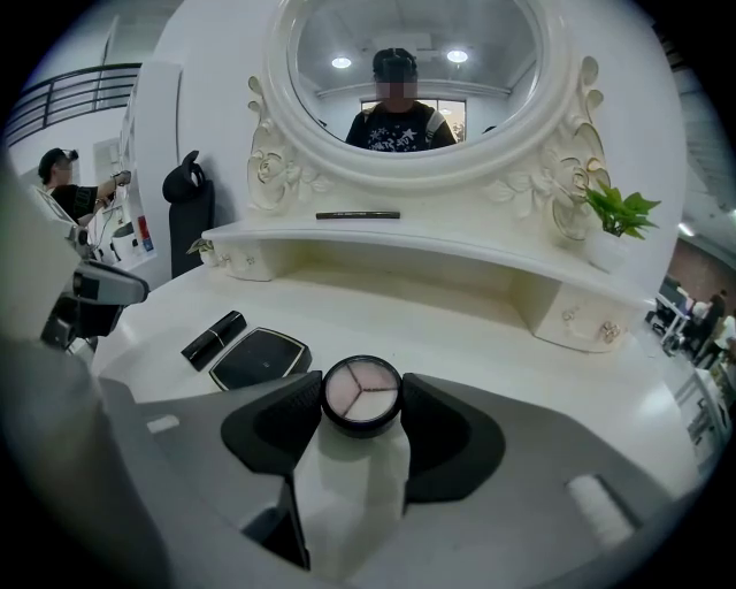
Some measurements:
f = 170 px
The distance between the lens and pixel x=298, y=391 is 7.1 centimeters.
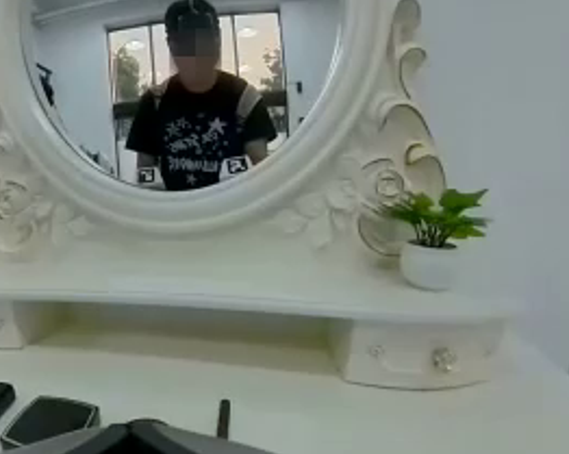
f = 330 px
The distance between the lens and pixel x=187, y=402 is 26.9 centimeters.
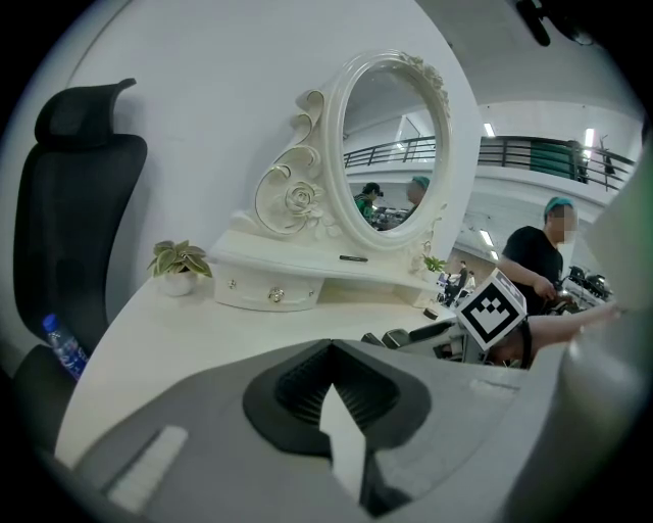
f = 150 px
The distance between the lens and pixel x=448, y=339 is 16.0 centimeters.
